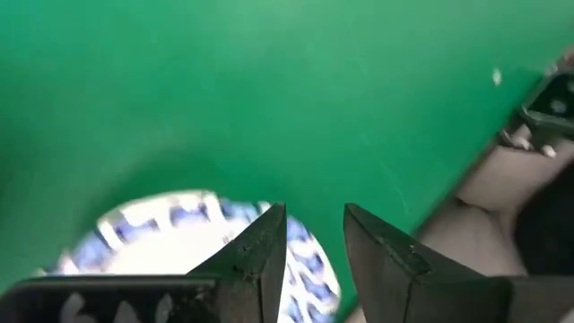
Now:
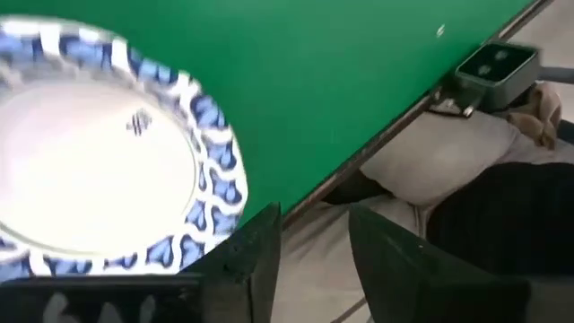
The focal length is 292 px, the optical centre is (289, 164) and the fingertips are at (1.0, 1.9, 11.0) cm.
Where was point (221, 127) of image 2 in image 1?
[305, 240]
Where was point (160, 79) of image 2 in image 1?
[248, 217]
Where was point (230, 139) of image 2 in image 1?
[315, 248]
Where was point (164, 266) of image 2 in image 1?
out of view
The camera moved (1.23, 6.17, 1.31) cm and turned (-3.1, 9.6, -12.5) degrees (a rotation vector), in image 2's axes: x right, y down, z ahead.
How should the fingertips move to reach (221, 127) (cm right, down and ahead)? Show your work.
Same point in image 1: (305, 240)
Lens distortion: small
Without the rotation = (305, 240) rotated by (3.1, -9.6, 12.5) degrees = (241, 220)
Shift in y = 220 - 127 = 93 px
Pixels from centre = 220 - 164 = 56 px
Depth = (focal length * move down - pixels from centre * move ahead) / shift = (292 * 6.17 - 56 * 1.31) / 93 = (1801.64 - 73.36) / 93 = 1728.28 / 93 = 18.6 cm
Right of the camera = (x - centre x) * depth / focal length = (221 - 289) * 18.6 / 292 = -4.3 cm
Down from the camera = (y - centre y) * depth / focal length = (127 - 164) * 18.6 / 292 = -2.4 cm
From the fingertips = (right, down, depth) - fingertips = (-4.3, -2.4, 18.6) - (1.0, 1.9, 11.0) = (-5.3, -4.3, 7.6) cm
Would closing now pinch that exact spot? no
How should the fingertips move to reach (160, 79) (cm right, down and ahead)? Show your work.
Same point in image 1: (248, 217)
Lens distortion: small
Without the rotation = (248, 217) rotated by (3.1, -9.6, 12.5) degrees = (188, 187)
Shift in y = 187 - 79 = 108 px
Pixels from centre = 187 - 164 = 23 px
Depth = (focal length * move down - pixels from centre * move ahead) / shift = (292 * 6.17 - 23 * 1.31) / 108 = (1801.64 - 30.13) / 108 = 1771.51 / 108 = 16.4 cm
Right of the camera = (x - centre x) * depth / focal length = (160 - 289) * 16.4 / 292 = -7.2 cm
Down from the camera = (y - centre y) * depth / focal length = (79 - 164) * 16.4 / 292 = -4.8 cm
From the fingertips = (right, down, depth) - fingertips = (-7.2, -4.8, 16.4) - (1.0, 1.9, 11.0) = (-8.2, -6.7, 5.4) cm
Would closing now pinch that exact spot? no
